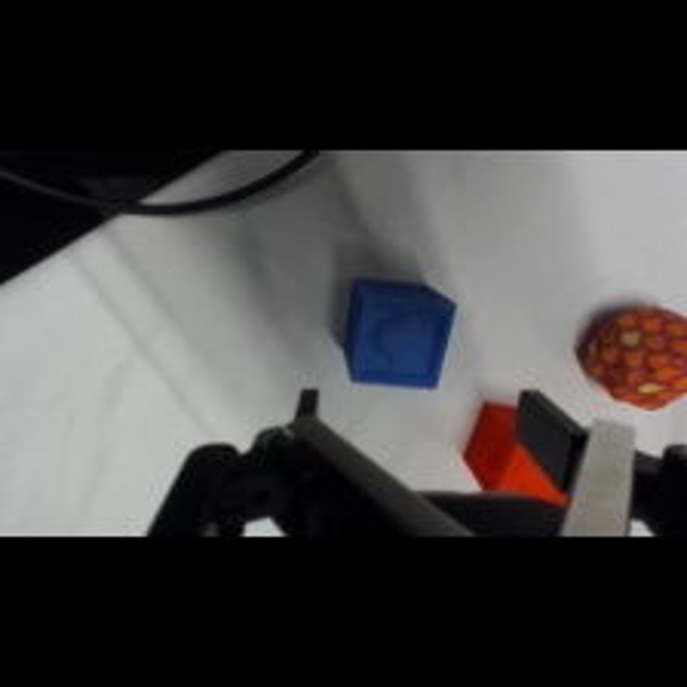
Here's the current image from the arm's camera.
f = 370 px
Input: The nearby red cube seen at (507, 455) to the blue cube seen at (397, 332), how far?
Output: Roughly 4.9 inches.
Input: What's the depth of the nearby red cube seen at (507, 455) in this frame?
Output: I'd estimate 10.2 inches.
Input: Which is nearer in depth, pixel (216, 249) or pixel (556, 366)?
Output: Pixel (216, 249), by the look of it.
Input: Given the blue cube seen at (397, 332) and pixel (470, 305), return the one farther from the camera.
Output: It would be pixel (470, 305).
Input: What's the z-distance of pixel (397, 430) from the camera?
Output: Looks like 11.8 inches.
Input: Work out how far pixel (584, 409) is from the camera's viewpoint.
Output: Somewhere near 12.1 inches.
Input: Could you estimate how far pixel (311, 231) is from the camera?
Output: Close to 9.7 inches.
